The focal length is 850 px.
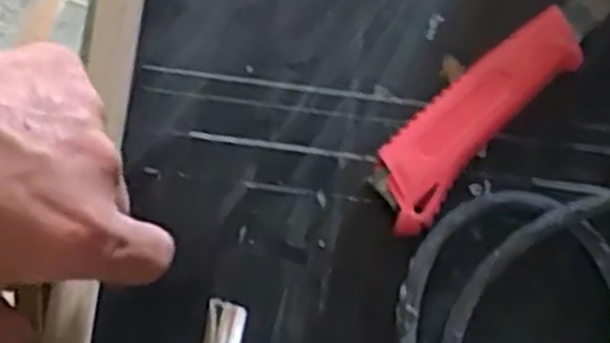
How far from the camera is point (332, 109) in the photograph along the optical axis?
0.410 metres

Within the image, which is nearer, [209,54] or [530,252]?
[530,252]

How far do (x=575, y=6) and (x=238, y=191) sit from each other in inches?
7.28

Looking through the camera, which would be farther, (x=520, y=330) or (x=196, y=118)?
(x=196, y=118)

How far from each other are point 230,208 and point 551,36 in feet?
0.557

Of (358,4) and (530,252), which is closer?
(530,252)

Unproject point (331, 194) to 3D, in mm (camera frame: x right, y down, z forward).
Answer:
(12, 11, 401)

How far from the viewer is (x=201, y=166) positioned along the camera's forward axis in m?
0.406

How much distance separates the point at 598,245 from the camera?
14.77 inches

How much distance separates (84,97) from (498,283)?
0.637 feet

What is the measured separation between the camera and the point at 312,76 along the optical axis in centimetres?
41.3

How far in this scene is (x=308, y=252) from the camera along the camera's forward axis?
39.2cm

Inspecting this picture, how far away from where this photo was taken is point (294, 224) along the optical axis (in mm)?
398

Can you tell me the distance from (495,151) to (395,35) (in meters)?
0.074

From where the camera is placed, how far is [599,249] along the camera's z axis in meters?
0.375

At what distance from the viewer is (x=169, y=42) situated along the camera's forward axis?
16.49 inches

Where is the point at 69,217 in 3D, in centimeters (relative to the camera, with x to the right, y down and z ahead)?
(-8.0, 1.6, 28.8)

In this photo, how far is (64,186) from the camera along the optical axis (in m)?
0.288

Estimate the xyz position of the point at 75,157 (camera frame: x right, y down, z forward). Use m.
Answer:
(-0.079, -0.005, 0.294)

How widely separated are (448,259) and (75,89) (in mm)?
180

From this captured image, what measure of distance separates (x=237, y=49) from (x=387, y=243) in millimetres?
120
